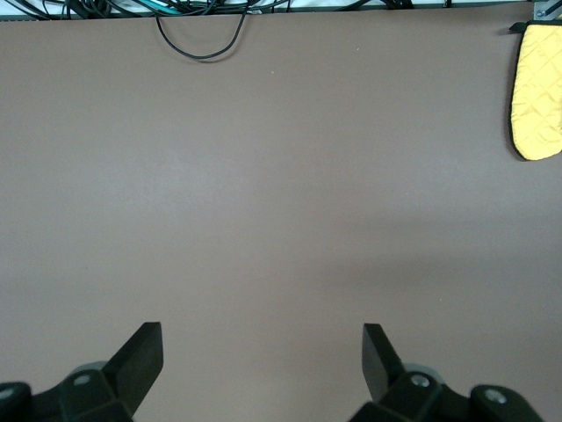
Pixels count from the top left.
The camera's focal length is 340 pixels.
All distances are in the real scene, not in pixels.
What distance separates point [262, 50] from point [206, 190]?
26.8 cm
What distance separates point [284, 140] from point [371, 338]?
50.7 cm
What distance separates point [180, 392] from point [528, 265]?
67.8 cm
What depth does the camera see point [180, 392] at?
62.8 cm
